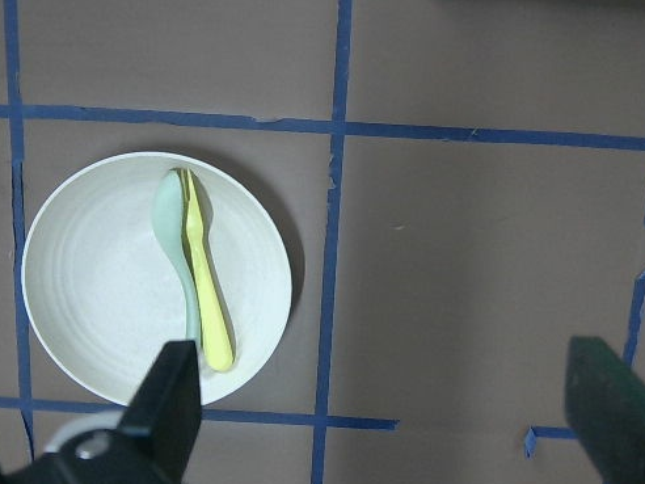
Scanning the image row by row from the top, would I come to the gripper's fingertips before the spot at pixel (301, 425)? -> yes
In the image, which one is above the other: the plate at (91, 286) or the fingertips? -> the plate at (91, 286)
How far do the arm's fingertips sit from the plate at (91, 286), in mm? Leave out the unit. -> 380
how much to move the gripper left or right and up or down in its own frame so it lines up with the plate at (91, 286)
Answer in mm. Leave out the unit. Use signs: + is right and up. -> -211, -89
